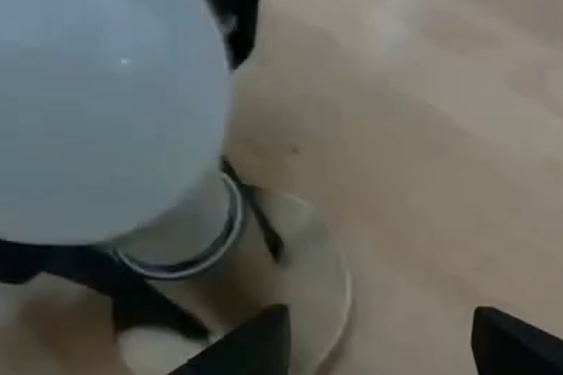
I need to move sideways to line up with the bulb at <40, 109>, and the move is 52 millimetres to the left.
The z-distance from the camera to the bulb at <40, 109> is 64 millimetres.
